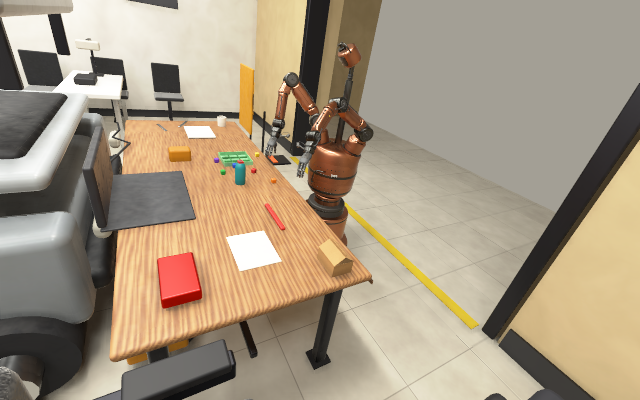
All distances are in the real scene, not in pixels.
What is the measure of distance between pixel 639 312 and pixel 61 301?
2.760m

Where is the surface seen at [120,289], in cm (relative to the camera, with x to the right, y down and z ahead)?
(-76.4, 34.3, 110.1)

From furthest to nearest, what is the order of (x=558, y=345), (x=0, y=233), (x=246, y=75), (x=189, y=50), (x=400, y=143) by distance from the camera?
(x=400, y=143)
(x=189, y=50)
(x=246, y=75)
(x=558, y=345)
(x=0, y=233)

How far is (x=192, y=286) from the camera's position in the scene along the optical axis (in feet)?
3.597

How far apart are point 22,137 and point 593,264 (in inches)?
118.01

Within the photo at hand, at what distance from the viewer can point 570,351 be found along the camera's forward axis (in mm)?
1700

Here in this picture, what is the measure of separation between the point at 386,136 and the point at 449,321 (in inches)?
204.04

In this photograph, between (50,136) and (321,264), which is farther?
(50,136)

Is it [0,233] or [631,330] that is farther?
[631,330]

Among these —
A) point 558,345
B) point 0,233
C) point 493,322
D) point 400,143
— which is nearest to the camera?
point 0,233

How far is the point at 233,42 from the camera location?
5441 millimetres

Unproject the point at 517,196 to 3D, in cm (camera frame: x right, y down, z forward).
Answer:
(319.9, -5.7, 465.8)

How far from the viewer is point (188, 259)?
1.216 m

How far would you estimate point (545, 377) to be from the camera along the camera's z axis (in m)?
1.815

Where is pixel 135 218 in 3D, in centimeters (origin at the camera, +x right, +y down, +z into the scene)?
(-94.0, 9.4, 146.5)

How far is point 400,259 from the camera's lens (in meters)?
2.740

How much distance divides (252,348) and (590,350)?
187.7 centimetres

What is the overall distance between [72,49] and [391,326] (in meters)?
5.918

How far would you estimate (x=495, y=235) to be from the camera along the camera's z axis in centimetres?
344.1

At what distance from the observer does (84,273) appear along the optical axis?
1.364 m

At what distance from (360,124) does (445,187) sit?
313.2 centimetres

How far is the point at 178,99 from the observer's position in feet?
15.870

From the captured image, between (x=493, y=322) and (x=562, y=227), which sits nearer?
(x=562, y=227)
